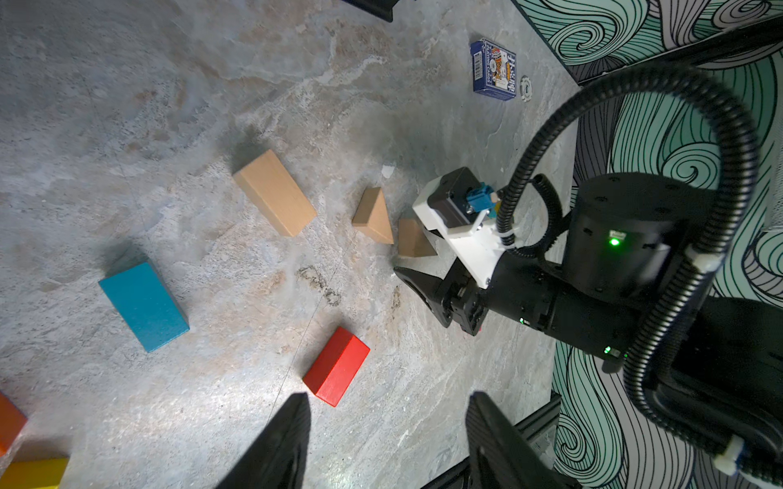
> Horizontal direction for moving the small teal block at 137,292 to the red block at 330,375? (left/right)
right
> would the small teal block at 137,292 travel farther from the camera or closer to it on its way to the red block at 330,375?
farther
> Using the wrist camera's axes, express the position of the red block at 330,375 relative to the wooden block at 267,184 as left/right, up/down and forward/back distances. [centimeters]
3.8 right, 15.4 down, 4.5 forward
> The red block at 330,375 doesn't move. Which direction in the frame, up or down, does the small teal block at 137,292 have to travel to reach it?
down
